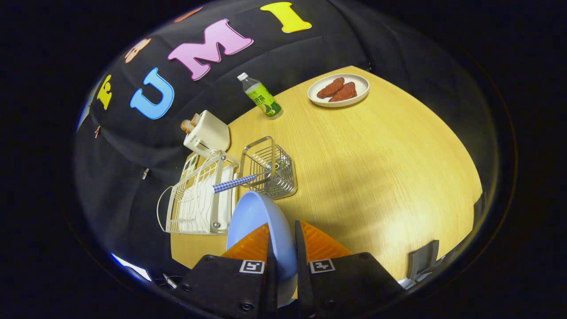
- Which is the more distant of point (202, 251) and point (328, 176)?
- Point (202, 251)
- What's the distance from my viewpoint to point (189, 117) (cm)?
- Around 61.9 cm
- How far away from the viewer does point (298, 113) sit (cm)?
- Around 42.6 cm
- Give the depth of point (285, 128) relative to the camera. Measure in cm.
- Around 41.3 cm
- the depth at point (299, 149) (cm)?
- Around 34.3 cm
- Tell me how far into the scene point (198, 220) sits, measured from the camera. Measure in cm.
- Around 38.7 cm
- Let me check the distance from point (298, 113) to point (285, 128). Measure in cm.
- Around 7.5 cm
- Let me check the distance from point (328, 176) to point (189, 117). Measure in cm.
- Around 77.3 cm
